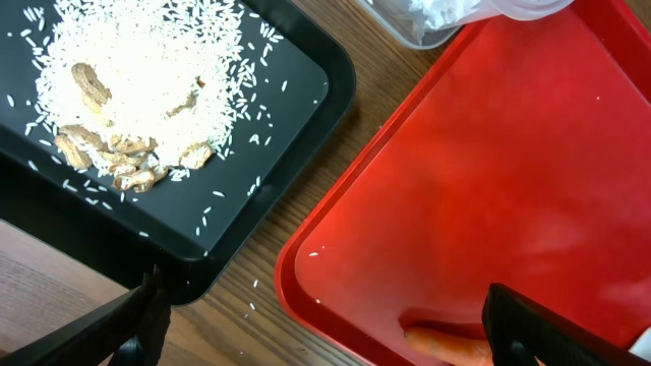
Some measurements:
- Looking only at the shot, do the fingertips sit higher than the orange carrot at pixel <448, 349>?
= yes
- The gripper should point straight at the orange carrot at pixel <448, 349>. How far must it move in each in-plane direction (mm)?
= right: 98 / down: 162
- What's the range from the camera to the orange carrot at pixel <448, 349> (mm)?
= 262
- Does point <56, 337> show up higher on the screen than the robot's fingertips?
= no
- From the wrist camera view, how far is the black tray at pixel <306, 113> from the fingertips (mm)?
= 145
